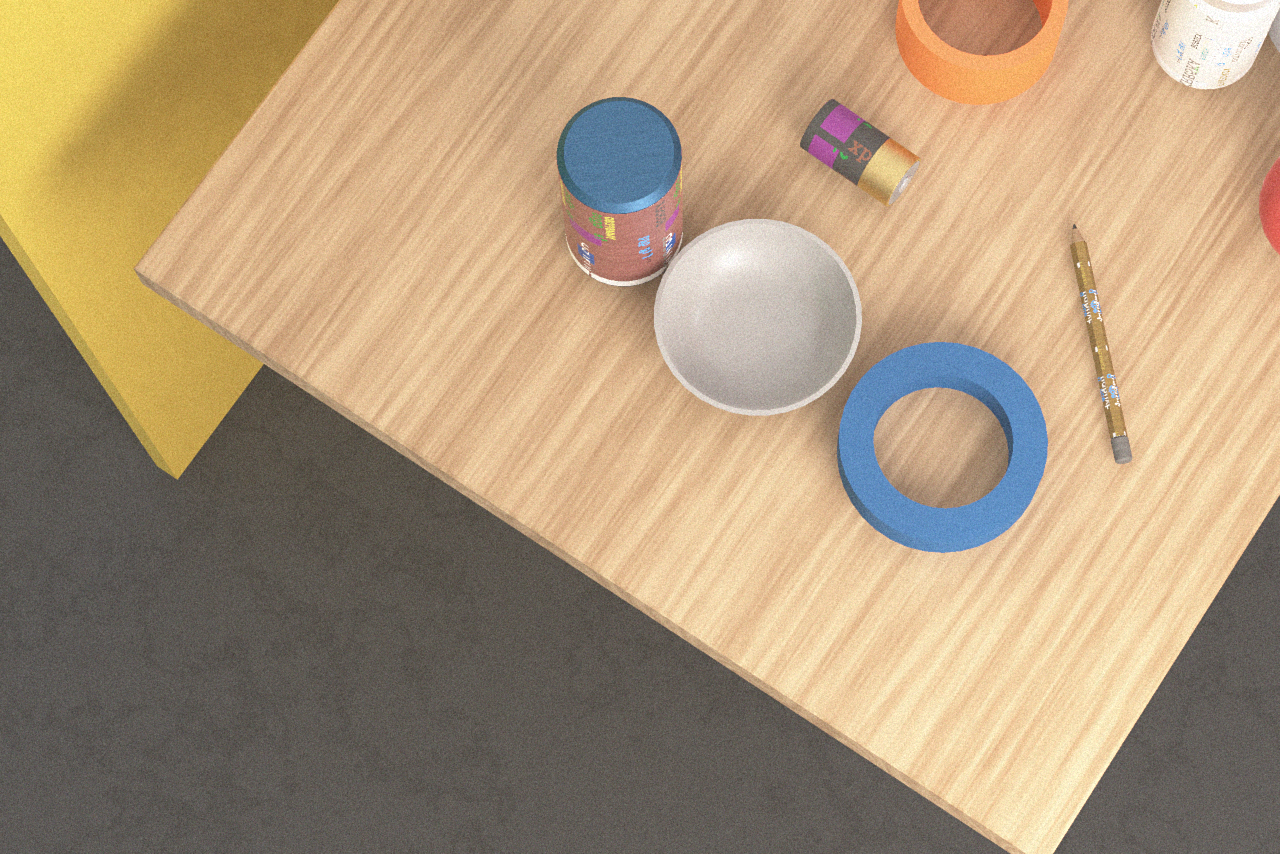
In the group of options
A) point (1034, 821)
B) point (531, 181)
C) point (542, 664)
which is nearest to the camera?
point (1034, 821)

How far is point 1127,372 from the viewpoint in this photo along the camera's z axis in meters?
1.54

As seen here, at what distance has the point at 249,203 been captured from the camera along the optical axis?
157.5cm

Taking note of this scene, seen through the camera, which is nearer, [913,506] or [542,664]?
[913,506]

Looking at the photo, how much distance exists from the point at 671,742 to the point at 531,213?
0.65m

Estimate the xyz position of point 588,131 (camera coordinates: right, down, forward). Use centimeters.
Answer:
(-2.7, -15.5, 145.2)

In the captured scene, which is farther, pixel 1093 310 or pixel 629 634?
pixel 629 634

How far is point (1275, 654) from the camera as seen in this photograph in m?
2.11

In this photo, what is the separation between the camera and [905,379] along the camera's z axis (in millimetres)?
1513

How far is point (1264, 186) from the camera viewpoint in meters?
1.52

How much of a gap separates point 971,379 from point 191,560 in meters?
0.84

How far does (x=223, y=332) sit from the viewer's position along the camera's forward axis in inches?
61.80

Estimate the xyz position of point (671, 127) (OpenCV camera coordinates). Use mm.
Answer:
(17, -158, 1455)

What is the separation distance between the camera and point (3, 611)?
84.34 inches

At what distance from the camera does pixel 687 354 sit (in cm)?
153.3

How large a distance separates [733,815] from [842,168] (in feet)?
2.27

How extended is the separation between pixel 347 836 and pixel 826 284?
74.6 cm
